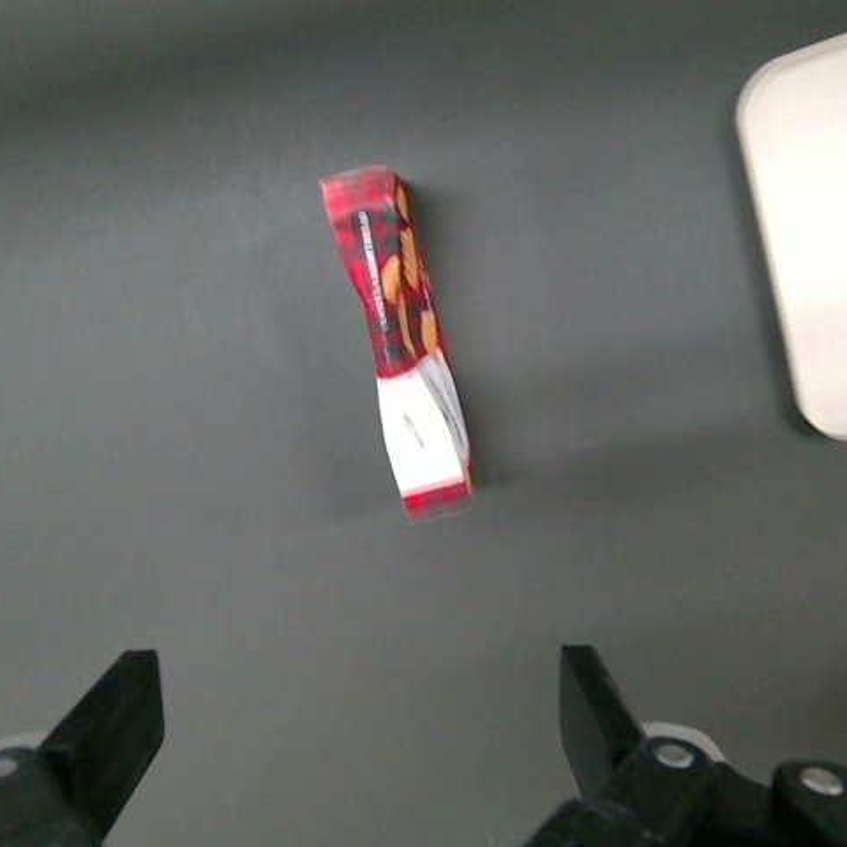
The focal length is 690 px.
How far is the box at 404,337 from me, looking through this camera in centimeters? 43.2
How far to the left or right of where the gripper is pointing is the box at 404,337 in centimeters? right 1.3
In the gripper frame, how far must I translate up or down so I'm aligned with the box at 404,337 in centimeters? up 6.6
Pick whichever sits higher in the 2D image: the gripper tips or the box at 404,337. the box at 404,337
